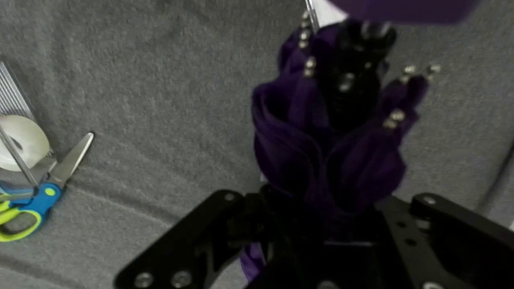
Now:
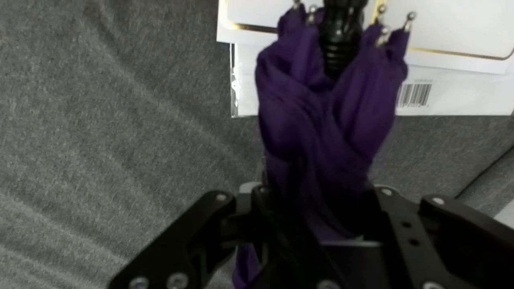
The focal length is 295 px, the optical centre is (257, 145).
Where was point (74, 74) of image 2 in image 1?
[188, 60]
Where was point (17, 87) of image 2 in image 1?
[153, 87]
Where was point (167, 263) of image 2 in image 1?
on the gripper
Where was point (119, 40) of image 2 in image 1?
[212, 18]
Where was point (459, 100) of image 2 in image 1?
out of view
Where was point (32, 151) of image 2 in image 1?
[175, 134]
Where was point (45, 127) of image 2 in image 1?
[179, 111]
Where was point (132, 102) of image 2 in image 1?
[235, 66]
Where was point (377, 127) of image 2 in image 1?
moved
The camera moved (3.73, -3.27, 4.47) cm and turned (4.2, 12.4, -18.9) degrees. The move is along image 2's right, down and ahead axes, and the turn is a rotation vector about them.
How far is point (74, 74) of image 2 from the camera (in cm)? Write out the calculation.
Match in image 1: (188, 60)
Lens distortion: small
Corrected for the turn = (188, 60) rotated by (-4.2, -12.4, 18.9) degrees = (150, 49)
Disparity in x = 150 - 74 = 76 px
Pixels from centre = 150 - 257 = -107 px
Depth = (focal length * move right - pixels from centre * move ahead) / disparity = (295 * 3.73 - (-107) * 4.47) / 76 = (1100.35 - (-478.29)) / 76 = 1578.64 / 76 = 20.8 cm
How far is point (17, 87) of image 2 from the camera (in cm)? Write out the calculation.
Match in image 1: (153, 87)
Lens distortion: small
Corrected for the turn = (153, 87) rotated by (-4.2, -12.4, 18.9) degrees = (102, 60)
Disparity in x = 102 - 17 = 85 px
Pixels from centre = 102 - 257 = -155 px
Depth = (focal length * move right - pixels from centre * move ahead) / disparity = (295 * 3.73 - (-155) * 4.47) / 85 = (1100.35 - (-692.85)) / 85 = 1793.2 / 85 = 21.1 cm
